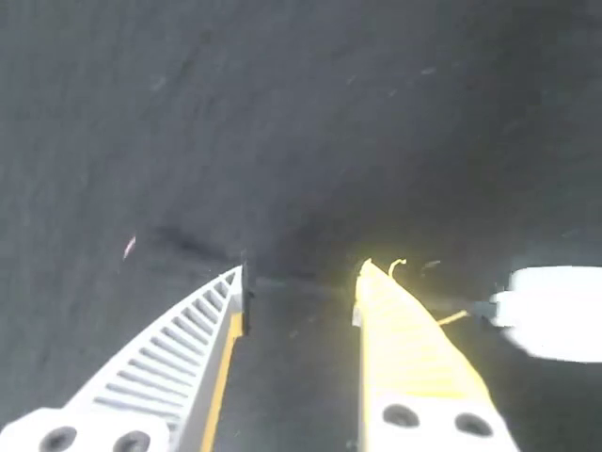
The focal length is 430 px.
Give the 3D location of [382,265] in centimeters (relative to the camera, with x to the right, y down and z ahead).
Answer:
(3.4, 1.7, 15.6)

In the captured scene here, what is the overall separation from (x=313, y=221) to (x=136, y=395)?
0.288 ft

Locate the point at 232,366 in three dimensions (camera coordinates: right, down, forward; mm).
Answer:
(-21, 54, 157)

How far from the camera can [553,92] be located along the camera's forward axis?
0.152 metres

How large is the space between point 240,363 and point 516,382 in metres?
0.104

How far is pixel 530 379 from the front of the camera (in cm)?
16.1

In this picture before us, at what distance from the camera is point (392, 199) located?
0.153 m

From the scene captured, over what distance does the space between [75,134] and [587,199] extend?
18.3cm

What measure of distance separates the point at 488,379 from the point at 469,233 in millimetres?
55

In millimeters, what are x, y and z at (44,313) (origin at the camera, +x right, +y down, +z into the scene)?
(-86, 33, 151)

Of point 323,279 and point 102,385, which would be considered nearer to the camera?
point 102,385

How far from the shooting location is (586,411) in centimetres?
16.3

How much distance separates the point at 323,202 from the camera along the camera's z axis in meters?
0.152

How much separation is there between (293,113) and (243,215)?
0.039 meters

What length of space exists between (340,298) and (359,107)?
6.9 cm

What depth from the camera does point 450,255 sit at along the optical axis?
15.6 cm

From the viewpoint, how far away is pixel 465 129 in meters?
0.152

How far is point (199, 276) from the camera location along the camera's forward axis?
15.3 cm

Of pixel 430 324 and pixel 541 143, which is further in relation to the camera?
pixel 541 143

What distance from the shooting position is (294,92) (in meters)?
0.148
